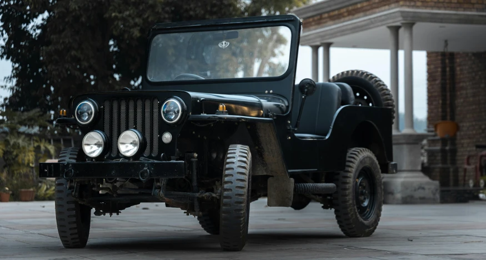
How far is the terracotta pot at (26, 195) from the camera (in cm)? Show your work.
Edge pixels: (19, 194), (35, 194)
Physical size ≈ 34.3 cm
Size in pixels = 35 - 19 = 16 px
Focal length ≈ 800 px
Depth = focal length · physical size / size in pixels = 800 · 34.3 / 16 = 1715.0 cm
